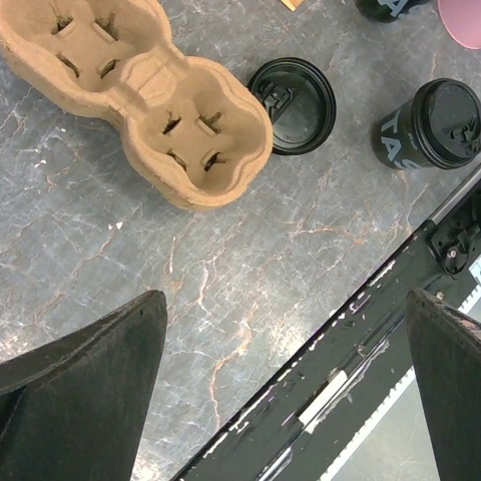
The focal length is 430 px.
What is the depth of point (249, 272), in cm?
43.4
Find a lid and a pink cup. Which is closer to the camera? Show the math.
Lid: at (290, 85), depth ≈ 42.8 cm
Pink cup: at (478, 20), depth ≈ 53.4 cm
Compare the depths: 42.8 < 53.4
Answer: lid
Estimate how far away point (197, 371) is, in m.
0.408
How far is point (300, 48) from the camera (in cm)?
46.6
